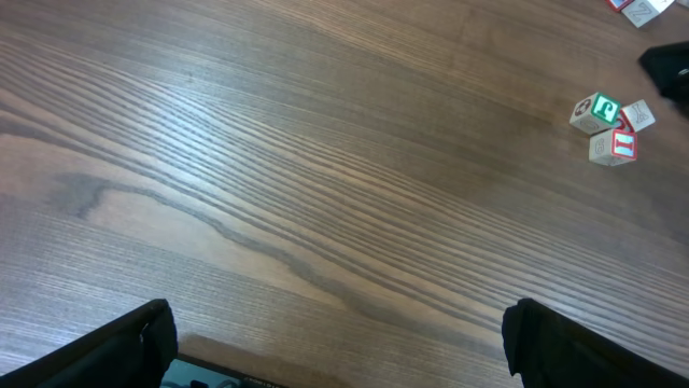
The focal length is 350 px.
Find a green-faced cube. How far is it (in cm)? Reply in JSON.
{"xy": [596, 111], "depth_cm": 36.6}
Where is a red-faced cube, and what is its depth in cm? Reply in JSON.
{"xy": [614, 146], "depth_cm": 36.0}
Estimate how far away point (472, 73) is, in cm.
39.2
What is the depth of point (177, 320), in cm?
31.2
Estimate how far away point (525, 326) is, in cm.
8.9
